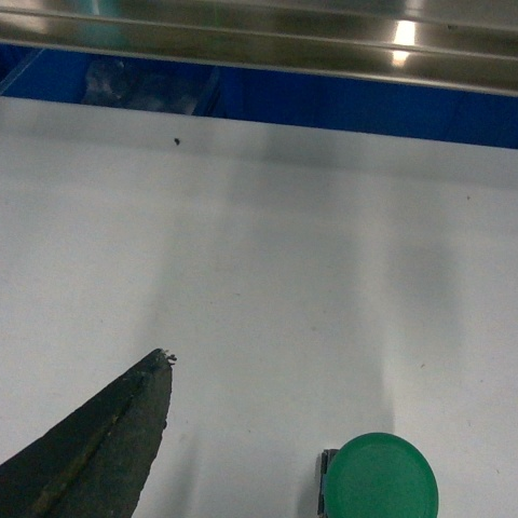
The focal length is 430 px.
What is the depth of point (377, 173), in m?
0.299
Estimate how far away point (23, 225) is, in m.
0.272
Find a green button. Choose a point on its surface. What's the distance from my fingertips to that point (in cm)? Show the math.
Where the fingertips would meet: pixel (348, 365), depth ≈ 10.1 cm
Green button: pixel (382, 475), depth ≈ 13.9 cm
Ahead = object depth − fingertip depth = 13.9 − 10.1 = 3.8 cm
Right of the fingertips ≈ 1.4 cm
Down from the fingertips ≈ 4.5 cm
Total distance = √(ahead² + right² + down²) = √(3.8² + 1.4² + 4.5²) = 6.1 cm
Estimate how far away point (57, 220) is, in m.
0.274
